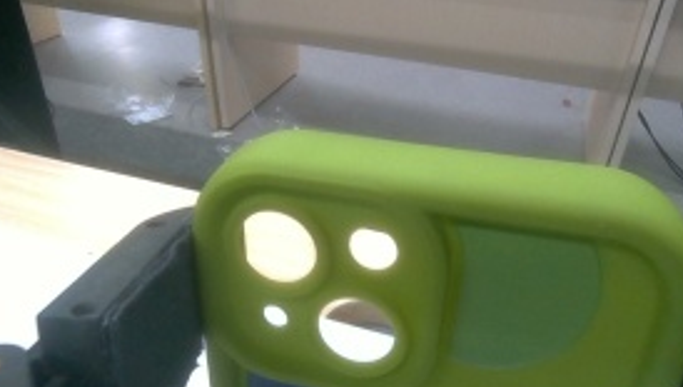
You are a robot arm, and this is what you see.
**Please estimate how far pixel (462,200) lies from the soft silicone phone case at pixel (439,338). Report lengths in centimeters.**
About 2.3 cm.

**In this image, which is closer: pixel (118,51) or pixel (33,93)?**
Pixel (33,93).

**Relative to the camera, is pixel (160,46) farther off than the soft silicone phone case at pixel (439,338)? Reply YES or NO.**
YES.

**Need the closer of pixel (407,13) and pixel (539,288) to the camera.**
Pixel (539,288).

